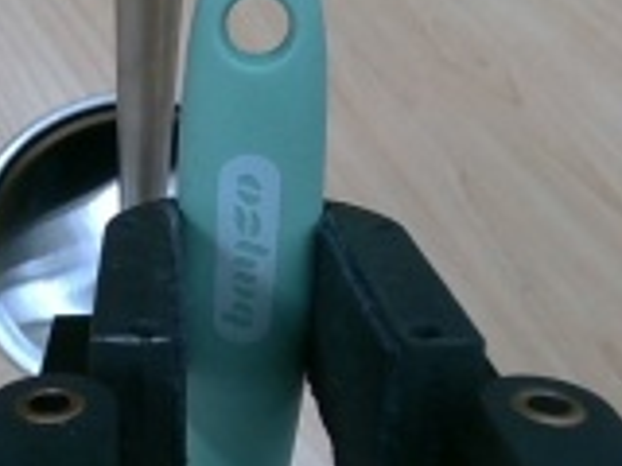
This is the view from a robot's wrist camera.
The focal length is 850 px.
The mint-green silicone spatula at pixel 246,219 and the spot at 375,165: which one is nearer to the camera? Answer in a sentence.
Answer: It looks like the mint-green silicone spatula at pixel 246,219 is nearer.
I need the depth offset of the spot at 480,118 relative to the spot at 83,417, please. In m, please. Answer in a sentence.
Answer: The spot at 480,118 is farther by 0.339 meters.
What's the depth of the spot at 487,36 in this frame in m? Answer in a sentence.
Answer: The camera is 0.431 meters from the spot at 487,36.
Of the spot at 71,300 and the spot at 13,44, which sits deeper in the scene? Answer in a sentence.
Answer: The spot at 13,44 lies farther out.
What's the depth of the spot at 172,21 in this frame in m? Answer in a sentence.
Answer: Its depth is about 0.227 meters.
Can you estimate how far the mint-green silicone spatula at pixel 246,219 is from the spot at 71,300 in m? Tell me briefly.
Answer: Somewhere around 0.248 meters.
